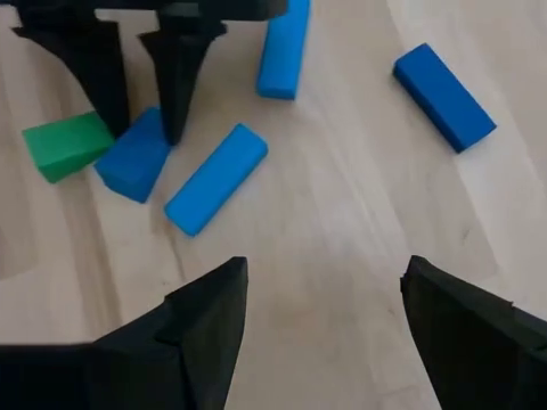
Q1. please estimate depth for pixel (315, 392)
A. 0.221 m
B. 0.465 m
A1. A. 0.221 m

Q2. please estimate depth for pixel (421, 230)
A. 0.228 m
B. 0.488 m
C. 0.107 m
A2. A. 0.228 m

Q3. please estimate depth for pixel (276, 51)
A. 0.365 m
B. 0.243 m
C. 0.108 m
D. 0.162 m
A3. B. 0.243 m

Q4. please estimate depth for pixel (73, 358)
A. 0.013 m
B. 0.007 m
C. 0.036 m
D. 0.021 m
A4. C. 0.036 m

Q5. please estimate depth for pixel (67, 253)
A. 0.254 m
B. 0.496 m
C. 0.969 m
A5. A. 0.254 m

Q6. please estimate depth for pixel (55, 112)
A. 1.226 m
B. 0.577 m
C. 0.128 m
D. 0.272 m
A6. D. 0.272 m

